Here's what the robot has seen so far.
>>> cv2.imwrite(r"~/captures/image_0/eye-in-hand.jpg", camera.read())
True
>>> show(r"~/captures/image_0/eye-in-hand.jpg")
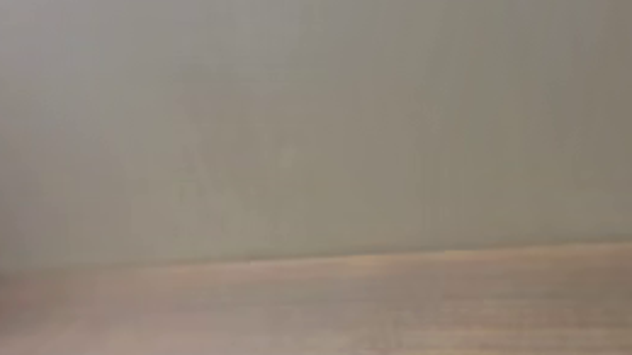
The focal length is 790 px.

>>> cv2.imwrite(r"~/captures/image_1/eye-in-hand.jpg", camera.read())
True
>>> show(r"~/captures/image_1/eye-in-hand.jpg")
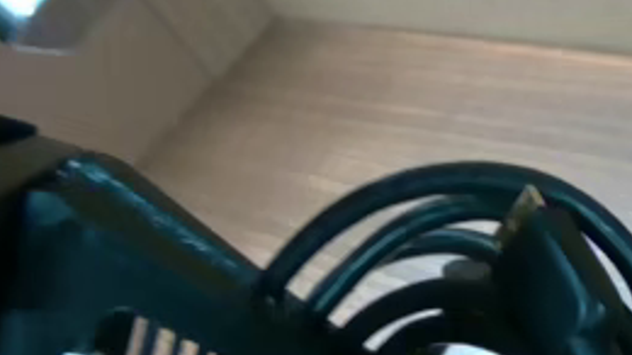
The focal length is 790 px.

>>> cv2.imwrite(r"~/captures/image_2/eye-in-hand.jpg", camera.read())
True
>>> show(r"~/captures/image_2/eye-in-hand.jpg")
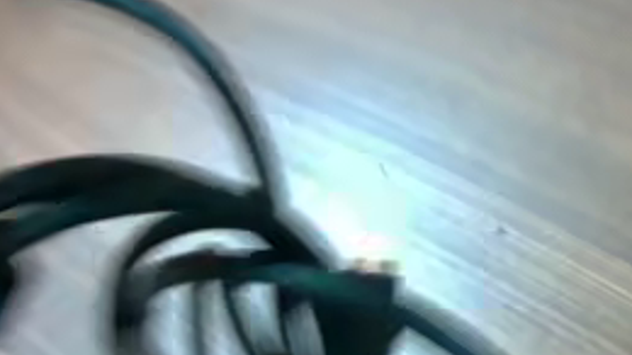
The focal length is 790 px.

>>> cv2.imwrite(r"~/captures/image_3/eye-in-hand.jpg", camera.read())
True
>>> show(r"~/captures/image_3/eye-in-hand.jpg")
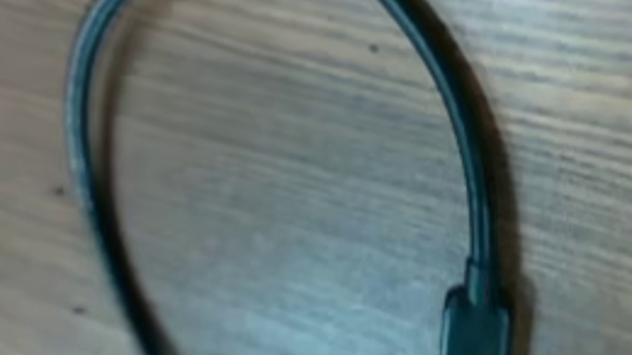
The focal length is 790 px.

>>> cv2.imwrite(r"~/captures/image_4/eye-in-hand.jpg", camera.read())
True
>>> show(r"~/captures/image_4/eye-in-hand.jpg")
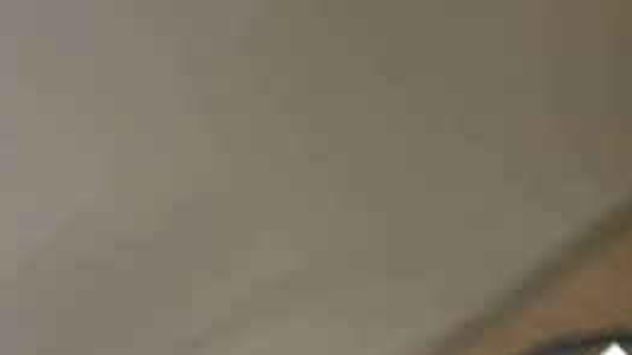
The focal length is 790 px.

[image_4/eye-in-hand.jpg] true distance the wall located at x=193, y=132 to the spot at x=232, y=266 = 5.9 centimetres
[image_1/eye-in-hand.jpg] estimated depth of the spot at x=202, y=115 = 98.9 centimetres
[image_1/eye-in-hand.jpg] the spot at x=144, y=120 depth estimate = 100.1 centimetres
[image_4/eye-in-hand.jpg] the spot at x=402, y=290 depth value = 33.4 centimetres
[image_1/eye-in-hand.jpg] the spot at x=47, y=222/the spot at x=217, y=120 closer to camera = the spot at x=47, y=222
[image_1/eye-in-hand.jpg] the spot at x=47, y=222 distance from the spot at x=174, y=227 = 3.3 centimetres
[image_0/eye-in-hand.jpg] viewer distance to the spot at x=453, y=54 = 63.3 centimetres
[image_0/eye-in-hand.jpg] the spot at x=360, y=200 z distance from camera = 72.7 centimetres
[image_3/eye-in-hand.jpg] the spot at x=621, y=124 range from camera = 14.0 centimetres
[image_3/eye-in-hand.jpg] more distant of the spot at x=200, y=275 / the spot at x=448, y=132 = the spot at x=200, y=275
